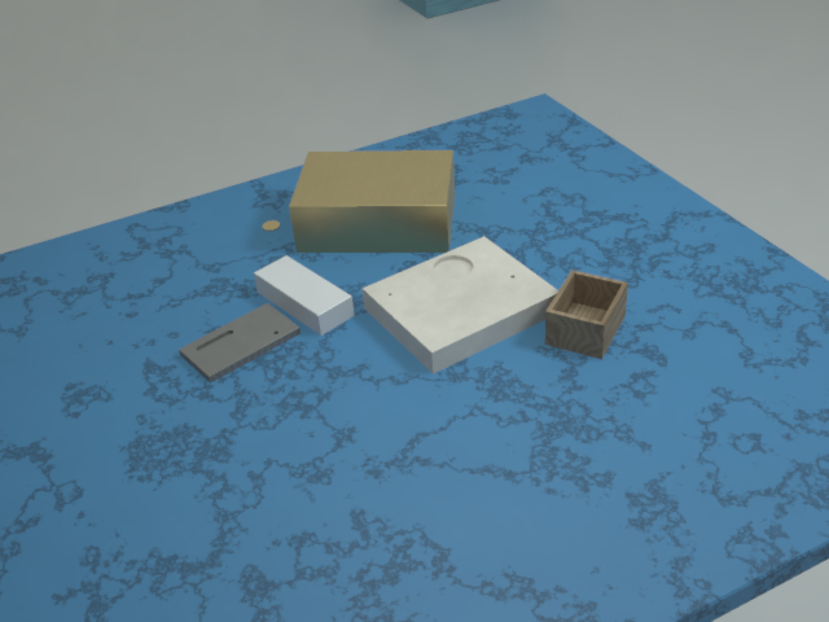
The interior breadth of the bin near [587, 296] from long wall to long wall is 0.06 meters.
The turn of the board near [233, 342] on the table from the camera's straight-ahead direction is 52 deg.
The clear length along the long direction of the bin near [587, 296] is 0.08 meters.
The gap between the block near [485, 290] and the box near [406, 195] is 0.03 meters.
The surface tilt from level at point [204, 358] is 2 deg.
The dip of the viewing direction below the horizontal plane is 38 deg.
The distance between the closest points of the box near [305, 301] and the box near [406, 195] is 0.05 meters.
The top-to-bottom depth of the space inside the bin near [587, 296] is 0.04 meters.
